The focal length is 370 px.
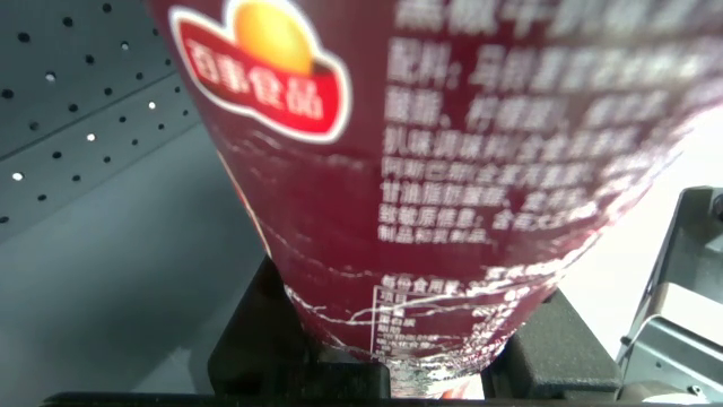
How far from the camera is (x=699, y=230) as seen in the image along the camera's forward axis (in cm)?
48.4

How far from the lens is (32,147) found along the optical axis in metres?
0.246

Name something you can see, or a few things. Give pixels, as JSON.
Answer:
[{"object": "can", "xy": [453, 170]}]

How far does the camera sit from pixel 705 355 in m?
0.382

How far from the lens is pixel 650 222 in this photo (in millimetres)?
534

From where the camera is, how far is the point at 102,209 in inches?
11.63

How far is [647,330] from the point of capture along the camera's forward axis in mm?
414
